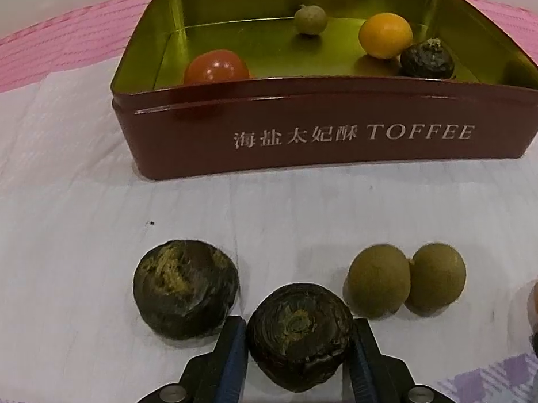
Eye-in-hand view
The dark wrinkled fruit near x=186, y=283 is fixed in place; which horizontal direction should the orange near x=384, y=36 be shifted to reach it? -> left
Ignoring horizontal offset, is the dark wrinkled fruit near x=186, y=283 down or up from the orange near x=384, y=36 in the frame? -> down
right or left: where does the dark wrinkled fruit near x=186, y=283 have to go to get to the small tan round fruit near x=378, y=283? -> right
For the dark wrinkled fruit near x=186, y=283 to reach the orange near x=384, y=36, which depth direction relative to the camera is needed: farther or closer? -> farther
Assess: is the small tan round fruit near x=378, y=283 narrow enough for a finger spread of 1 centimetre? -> nope
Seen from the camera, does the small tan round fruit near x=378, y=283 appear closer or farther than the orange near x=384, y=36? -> closer
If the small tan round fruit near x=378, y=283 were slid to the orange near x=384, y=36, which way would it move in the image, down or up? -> up
